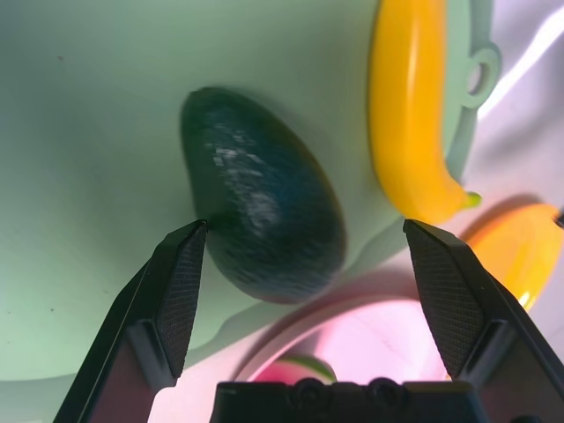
1. If a box is put right beside the banana on its right-hand side in the picture, is it horizontally closer to the dark green avocado than the banana is?
No
2. Would light from a torch held at the dark green avocado have to travel left or right across the picture to reach the banana?
Right
